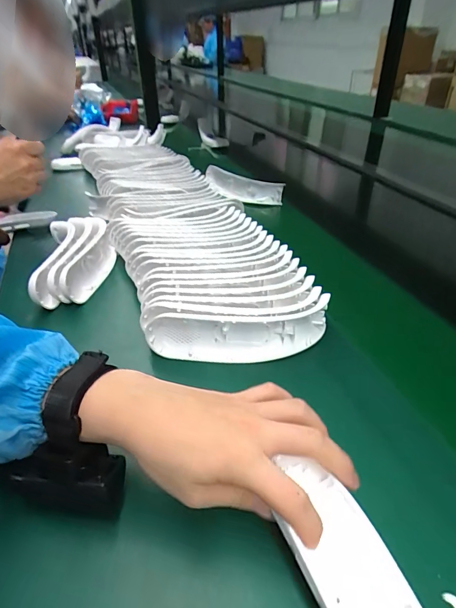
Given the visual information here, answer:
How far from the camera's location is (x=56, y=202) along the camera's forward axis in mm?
948

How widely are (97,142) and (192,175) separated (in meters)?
0.434

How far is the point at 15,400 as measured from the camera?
253 mm

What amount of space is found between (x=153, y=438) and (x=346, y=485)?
0.413 feet

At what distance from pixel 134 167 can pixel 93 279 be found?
0.376 metres

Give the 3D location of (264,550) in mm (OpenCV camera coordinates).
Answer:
(23, 158, 245)

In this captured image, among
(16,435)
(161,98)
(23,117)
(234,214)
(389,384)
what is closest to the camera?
(16,435)

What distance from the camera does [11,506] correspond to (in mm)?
283

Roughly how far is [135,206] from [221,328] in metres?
0.338

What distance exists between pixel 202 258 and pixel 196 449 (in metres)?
0.301

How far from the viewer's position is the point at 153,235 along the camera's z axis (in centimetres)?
54.2

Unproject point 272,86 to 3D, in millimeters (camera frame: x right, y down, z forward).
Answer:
(272, -1335, 2353)

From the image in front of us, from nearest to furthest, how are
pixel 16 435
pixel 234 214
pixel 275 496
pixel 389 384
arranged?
1. pixel 275 496
2. pixel 16 435
3. pixel 389 384
4. pixel 234 214

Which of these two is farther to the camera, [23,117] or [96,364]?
[23,117]

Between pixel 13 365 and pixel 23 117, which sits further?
pixel 23 117

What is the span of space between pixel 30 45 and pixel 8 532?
1.844 m

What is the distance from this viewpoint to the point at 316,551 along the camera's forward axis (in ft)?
0.754

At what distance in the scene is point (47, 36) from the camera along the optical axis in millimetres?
1498

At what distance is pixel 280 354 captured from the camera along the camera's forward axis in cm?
40.6

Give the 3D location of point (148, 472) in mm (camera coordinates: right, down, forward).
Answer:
(-49, 104, 237)

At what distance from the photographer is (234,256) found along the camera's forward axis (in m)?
0.506

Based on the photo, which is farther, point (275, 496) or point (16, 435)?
point (16, 435)

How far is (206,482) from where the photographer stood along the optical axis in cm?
22.8
